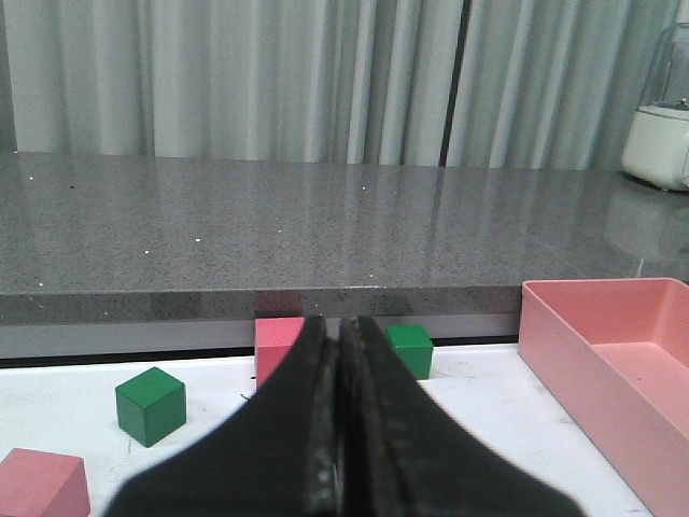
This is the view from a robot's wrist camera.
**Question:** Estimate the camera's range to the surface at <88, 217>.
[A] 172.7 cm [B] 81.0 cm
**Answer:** [B] 81.0 cm

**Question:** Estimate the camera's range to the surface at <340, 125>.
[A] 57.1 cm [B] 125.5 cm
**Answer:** [B] 125.5 cm

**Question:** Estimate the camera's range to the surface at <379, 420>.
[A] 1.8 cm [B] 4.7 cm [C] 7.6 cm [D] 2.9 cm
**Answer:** [C] 7.6 cm

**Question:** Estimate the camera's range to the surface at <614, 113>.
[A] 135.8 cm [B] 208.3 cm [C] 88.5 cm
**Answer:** [A] 135.8 cm

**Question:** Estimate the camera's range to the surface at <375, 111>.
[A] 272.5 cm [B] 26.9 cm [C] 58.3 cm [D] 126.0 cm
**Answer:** [D] 126.0 cm

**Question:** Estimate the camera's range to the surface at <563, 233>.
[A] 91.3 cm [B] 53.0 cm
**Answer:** [A] 91.3 cm

